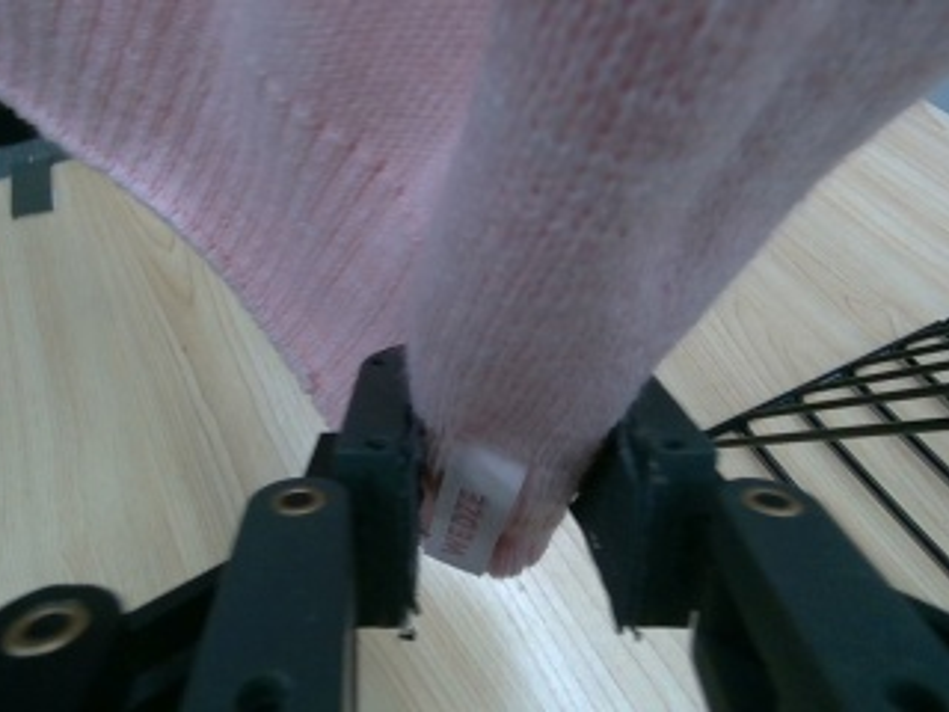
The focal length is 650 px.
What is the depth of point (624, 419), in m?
0.085
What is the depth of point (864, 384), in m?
0.282
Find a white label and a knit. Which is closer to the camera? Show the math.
White label: pixel (481, 482), depth: about 9.1 cm
Knit: pixel (481, 182), depth: about 6.4 cm
Compare the depths: 6.4 < 9.1
Closer: knit
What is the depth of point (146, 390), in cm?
27.8
